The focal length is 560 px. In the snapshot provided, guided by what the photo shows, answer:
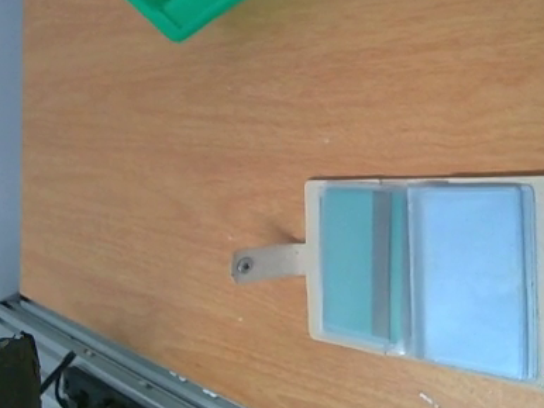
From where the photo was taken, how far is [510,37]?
0.878 feet

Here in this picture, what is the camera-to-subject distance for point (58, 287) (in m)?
0.617

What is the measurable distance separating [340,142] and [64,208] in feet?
1.206

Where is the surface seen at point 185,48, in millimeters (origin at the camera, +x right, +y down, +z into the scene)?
(-70, -126, 442)

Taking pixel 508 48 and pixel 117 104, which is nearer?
pixel 508 48

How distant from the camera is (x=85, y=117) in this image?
555mm

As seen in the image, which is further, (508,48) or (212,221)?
(212,221)

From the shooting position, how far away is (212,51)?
16.51 inches

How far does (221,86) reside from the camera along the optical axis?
0.414m

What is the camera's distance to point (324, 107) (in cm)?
35.1

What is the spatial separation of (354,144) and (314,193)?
1.66 inches

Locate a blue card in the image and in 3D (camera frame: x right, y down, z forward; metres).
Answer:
[470, 273], at (0.102, 0.036, 0.284)

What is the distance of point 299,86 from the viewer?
0.363 m

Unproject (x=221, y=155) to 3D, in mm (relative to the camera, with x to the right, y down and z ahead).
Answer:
(-37, -37, 420)

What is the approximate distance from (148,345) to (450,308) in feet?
0.989

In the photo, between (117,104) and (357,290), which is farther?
(117,104)

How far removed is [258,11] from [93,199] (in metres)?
0.271

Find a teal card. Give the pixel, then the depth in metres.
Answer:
(357, 262), 0.334 metres

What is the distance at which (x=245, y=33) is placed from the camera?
394mm
